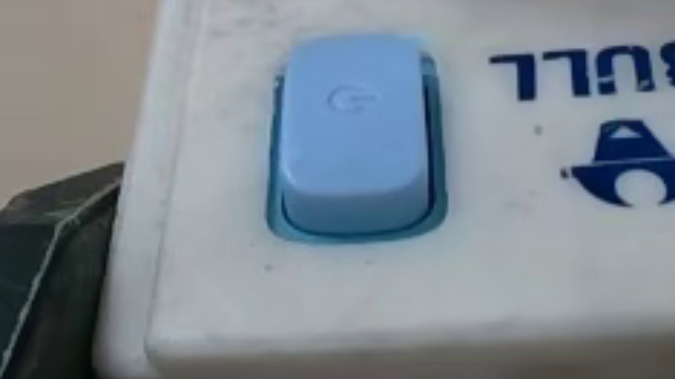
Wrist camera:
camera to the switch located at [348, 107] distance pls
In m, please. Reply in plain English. Depth: 0.084 meters.
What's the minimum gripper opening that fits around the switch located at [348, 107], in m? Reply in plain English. roughly 0.011 meters
